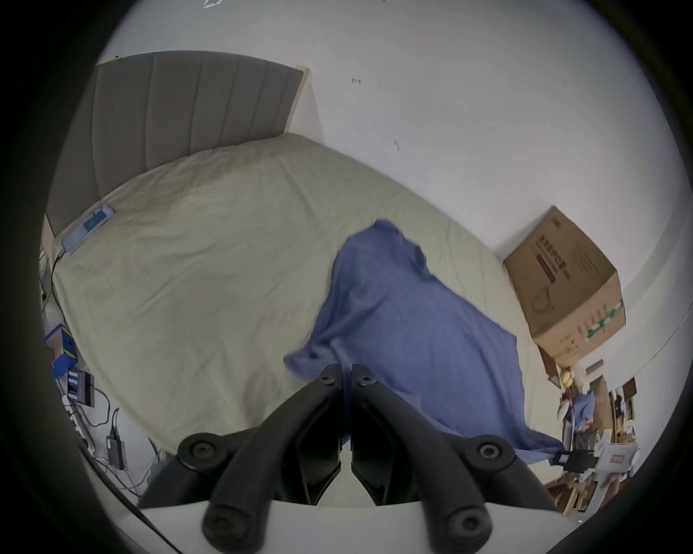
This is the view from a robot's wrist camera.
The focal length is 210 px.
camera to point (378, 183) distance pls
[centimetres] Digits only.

81.8

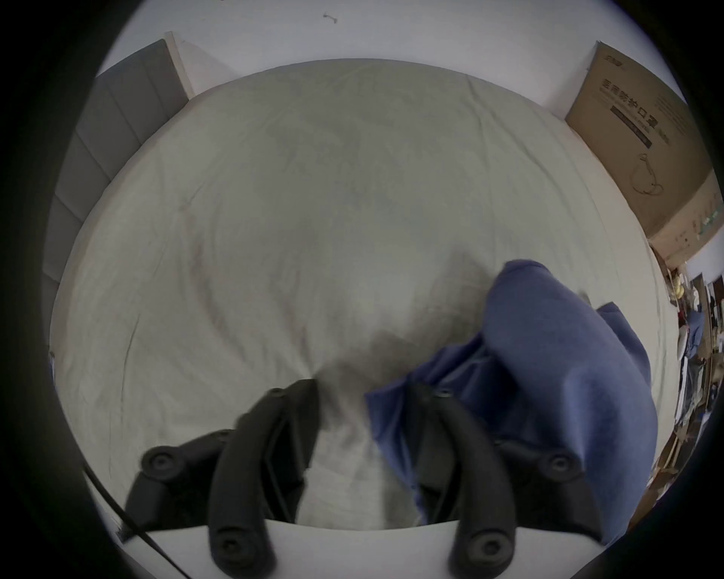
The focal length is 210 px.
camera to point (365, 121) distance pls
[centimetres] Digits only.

20.5

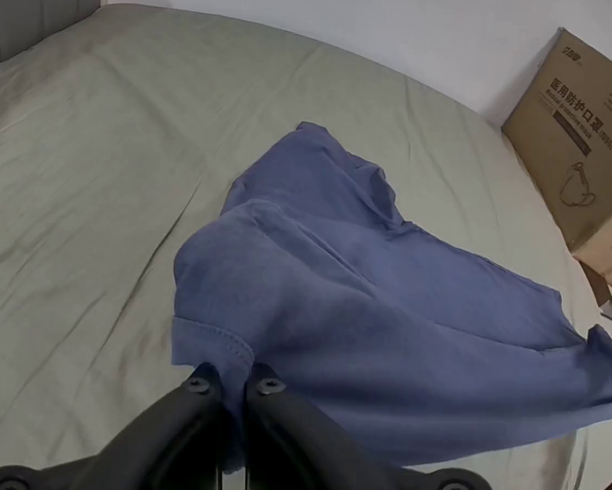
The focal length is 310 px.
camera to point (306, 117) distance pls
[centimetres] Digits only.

49.3

